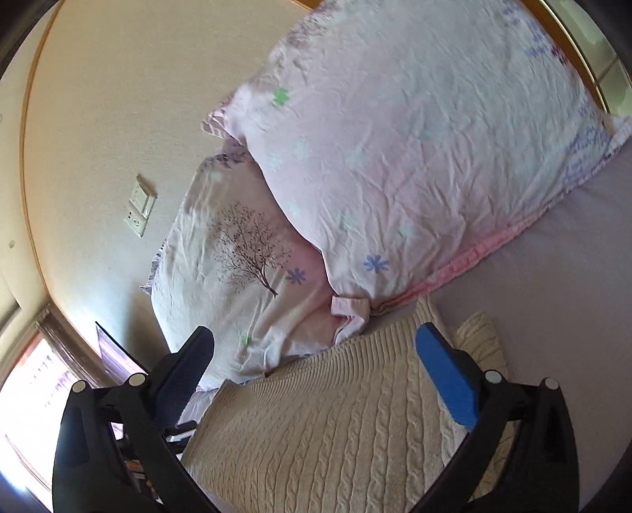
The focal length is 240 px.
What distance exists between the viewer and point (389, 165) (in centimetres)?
18.5

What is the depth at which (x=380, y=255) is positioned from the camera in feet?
0.765

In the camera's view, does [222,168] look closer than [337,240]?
No

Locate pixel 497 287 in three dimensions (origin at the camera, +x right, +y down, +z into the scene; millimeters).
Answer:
(159, 26, 169)

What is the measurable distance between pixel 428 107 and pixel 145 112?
574 millimetres

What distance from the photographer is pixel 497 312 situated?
155mm

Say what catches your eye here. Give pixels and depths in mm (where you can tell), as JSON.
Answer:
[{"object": "white switch plate", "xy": [139, 206], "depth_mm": 523}, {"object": "smooth cream wall", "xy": [119, 98]}, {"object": "printed bare tree", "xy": [237, 256], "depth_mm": 342}]

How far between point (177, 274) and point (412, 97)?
447mm

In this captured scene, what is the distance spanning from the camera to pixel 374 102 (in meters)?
0.169

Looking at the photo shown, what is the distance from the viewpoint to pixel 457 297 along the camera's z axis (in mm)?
201

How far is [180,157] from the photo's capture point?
43.2 cm

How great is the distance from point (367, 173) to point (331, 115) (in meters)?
0.067

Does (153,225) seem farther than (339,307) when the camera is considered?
Yes

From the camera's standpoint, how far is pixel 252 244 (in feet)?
1.110

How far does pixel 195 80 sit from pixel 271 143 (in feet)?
0.942

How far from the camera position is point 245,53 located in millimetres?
296

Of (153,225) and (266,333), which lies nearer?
(266,333)

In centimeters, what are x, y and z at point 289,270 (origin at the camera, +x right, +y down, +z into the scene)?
(-3.6, 1.7, 33.2)
